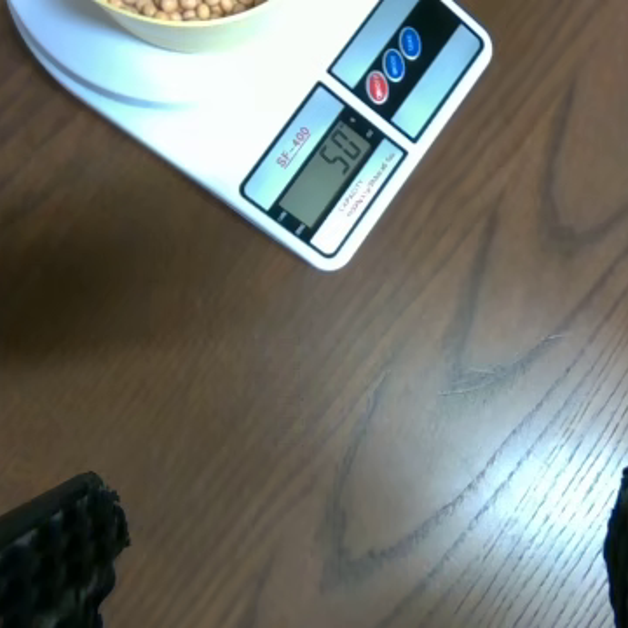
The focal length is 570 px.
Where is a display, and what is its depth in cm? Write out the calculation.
Pixel: (341, 154)
Edges: (295, 215), (356, 133)
Size in pixels = sqrt((356 - 295)^2 + (215 - 133)^2) = 102 px
True size: about 5.1 cm
Distance = focal length * true size / size in pixels = 570 * 5.1 / 102 = 28.5 cm
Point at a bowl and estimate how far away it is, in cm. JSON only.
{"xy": [213, 35], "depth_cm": 22.3}
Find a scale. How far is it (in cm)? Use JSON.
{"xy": [299, 119], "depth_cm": 27.1}
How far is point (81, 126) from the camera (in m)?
0.279
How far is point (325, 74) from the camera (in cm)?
27.4
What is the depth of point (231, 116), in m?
0.265
